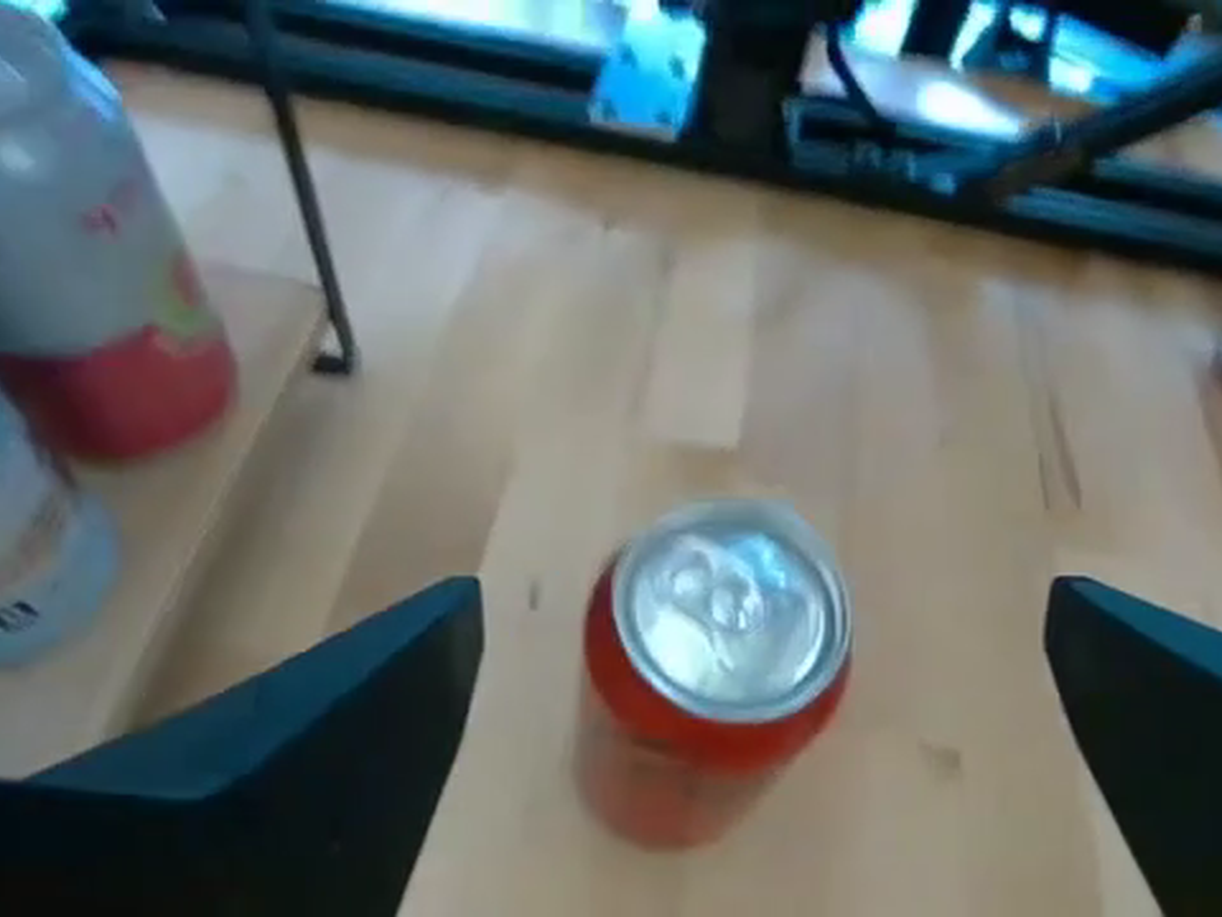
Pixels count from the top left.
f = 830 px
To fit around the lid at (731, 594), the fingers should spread 0.054 m.
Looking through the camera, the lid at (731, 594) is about 0.189 m away.
